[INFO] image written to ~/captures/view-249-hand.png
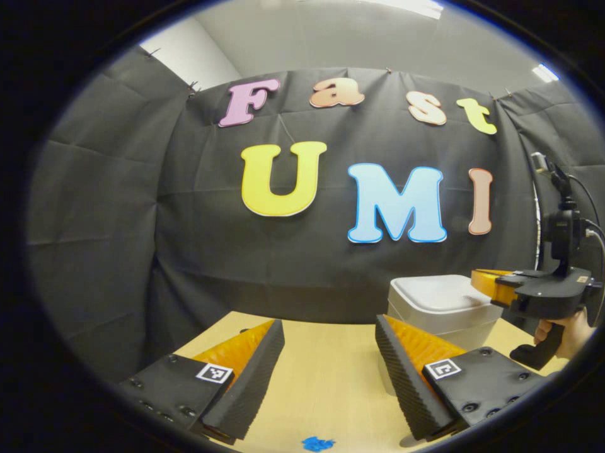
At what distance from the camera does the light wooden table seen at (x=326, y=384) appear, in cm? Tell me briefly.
Somewhere near 33 cm.
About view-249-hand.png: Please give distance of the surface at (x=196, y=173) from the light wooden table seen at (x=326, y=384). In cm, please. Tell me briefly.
Around 96 cm, point to point.
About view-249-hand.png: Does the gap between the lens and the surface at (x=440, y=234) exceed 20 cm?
Yes
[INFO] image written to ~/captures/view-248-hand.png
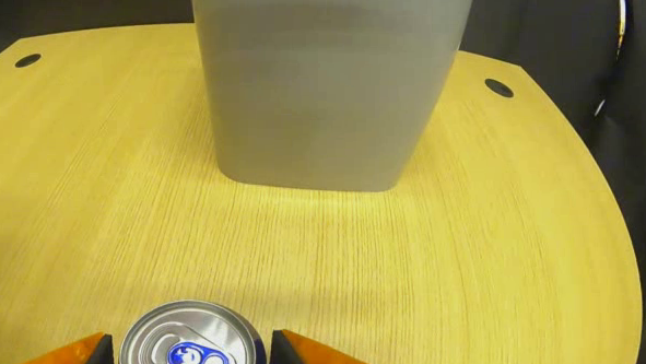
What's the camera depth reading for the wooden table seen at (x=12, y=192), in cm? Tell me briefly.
24 cm from the camera.
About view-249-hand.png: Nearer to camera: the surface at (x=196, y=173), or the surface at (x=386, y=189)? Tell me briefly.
It's the surface at (x=386, y=189).
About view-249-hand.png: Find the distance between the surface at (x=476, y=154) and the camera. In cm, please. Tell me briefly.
52 cm.
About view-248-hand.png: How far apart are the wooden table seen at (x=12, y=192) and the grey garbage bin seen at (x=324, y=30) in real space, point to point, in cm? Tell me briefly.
Roughly 33 cm.
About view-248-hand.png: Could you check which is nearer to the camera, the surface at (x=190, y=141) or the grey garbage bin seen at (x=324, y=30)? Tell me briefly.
Closer: the grey garbage bin seen at (x=324, y=30)
